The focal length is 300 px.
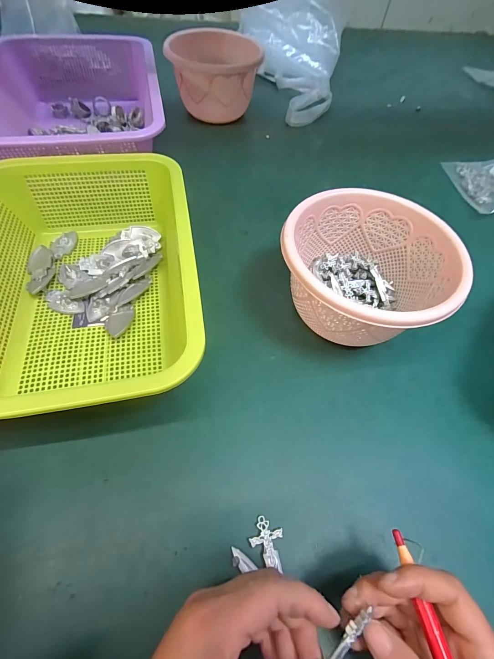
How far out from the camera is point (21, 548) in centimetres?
19.9

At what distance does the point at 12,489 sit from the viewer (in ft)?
0.710

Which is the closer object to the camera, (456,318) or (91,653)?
(91,653)

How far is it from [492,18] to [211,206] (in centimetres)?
208.0

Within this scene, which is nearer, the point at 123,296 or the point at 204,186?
the point at 123,296

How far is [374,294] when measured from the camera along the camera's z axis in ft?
1.009

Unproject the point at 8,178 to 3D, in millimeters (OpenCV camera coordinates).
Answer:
(-236, -150, 300)

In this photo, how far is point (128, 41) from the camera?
0.470 metres

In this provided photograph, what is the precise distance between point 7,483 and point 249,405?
185 mm

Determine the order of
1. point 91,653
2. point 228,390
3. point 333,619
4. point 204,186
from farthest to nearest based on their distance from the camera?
1. point 204,186
2. point 228,390
3. point 91,653
4. point 333,619

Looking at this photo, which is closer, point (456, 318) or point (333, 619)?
point (333, 619)

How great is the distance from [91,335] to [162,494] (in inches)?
6.21

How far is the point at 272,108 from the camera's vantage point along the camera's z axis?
0.540 metres

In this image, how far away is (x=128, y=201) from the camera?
1.149ft

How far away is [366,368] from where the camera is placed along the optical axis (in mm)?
279

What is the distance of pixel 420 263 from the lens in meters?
0.287

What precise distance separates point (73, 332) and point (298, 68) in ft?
2.090

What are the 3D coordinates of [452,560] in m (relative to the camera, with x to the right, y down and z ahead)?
(0.142, 0.160, 0.209)

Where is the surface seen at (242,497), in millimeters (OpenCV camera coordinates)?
(-4, 123, 222)

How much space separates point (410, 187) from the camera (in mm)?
439

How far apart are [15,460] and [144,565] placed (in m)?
0.122

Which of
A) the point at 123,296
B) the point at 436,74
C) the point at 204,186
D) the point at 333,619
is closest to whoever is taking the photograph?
the point at 333,619

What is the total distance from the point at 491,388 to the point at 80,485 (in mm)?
357
